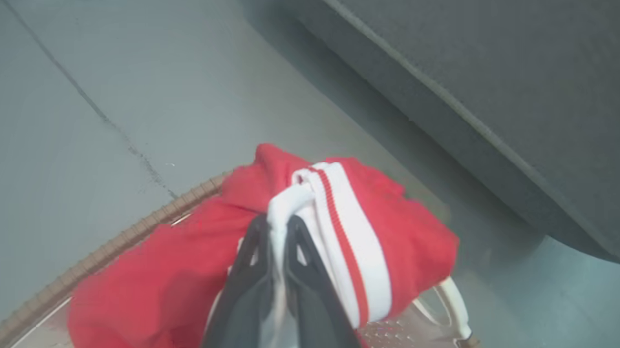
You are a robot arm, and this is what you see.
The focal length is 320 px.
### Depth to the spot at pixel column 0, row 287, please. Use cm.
27.2 centimetres

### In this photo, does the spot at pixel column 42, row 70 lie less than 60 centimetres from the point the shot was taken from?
Yes

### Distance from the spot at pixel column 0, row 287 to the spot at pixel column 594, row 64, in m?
0.516 metres

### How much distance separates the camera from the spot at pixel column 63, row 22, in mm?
411 millimetres

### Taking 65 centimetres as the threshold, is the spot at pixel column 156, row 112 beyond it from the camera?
No

